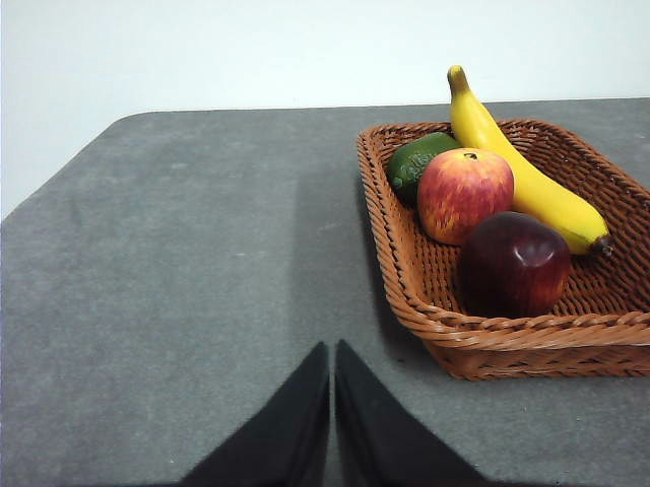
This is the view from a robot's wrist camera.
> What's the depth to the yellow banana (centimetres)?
approx. 31.2 centimetres
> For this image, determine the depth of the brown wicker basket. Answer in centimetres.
approx. 21.0 centimetres
